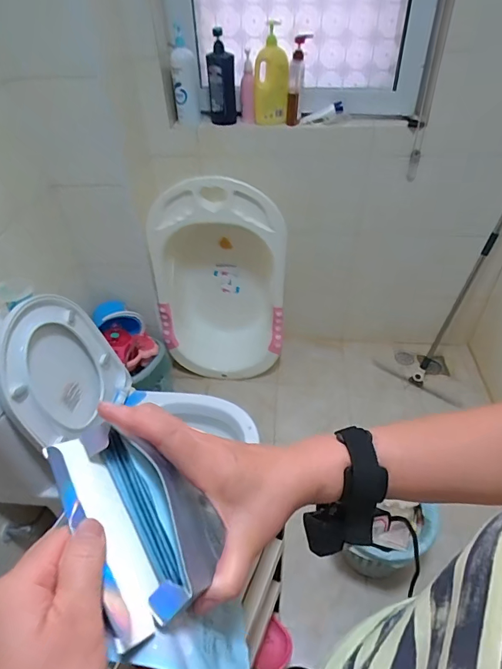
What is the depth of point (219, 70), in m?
1.362
